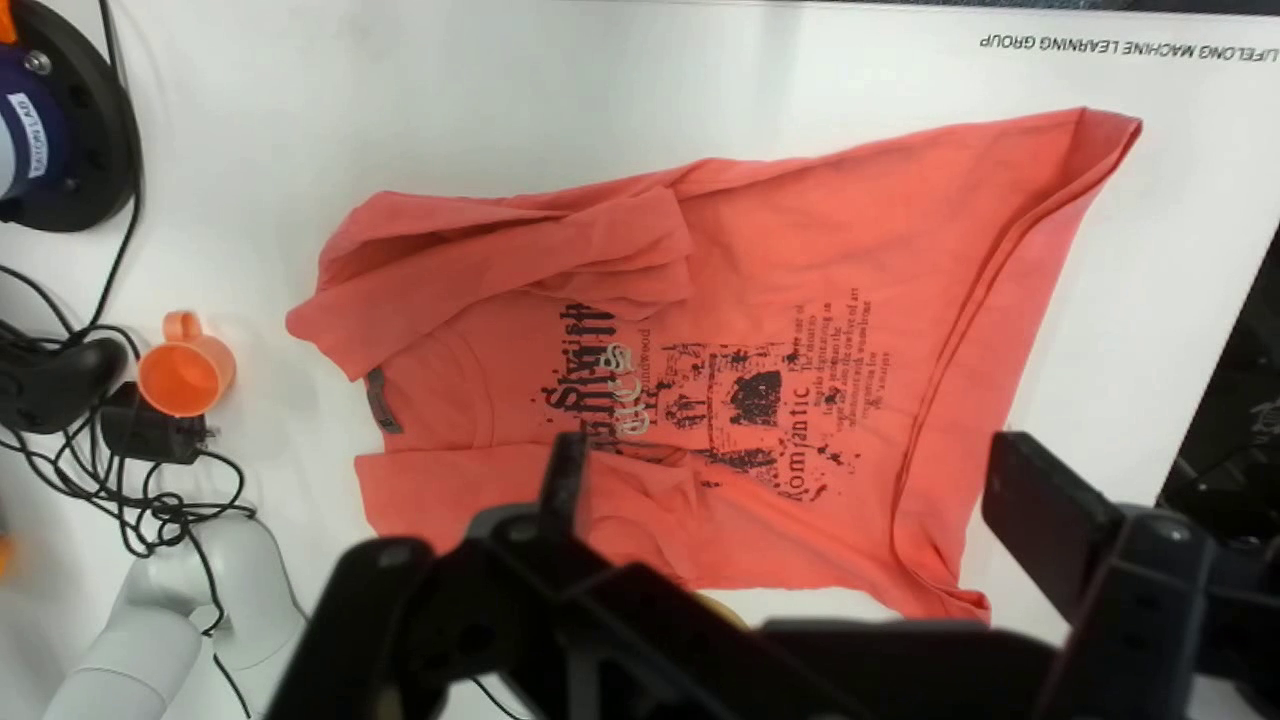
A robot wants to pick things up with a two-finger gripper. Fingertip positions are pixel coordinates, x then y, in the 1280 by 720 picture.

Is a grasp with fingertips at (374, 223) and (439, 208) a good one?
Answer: No

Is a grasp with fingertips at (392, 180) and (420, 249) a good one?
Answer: Yes

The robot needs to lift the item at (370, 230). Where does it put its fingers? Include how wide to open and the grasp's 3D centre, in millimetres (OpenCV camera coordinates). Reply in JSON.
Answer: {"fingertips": [[372, 176], [412, 253]], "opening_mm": 54, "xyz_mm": [-165, -96, 483]}

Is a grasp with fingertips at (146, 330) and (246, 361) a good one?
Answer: Yes

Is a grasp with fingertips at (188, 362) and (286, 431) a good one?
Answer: No

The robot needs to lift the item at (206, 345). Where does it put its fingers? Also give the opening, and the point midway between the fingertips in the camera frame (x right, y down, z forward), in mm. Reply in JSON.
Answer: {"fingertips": [[149, 323], [234, 415]], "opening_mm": 89, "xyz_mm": [-342, 6, 557]}

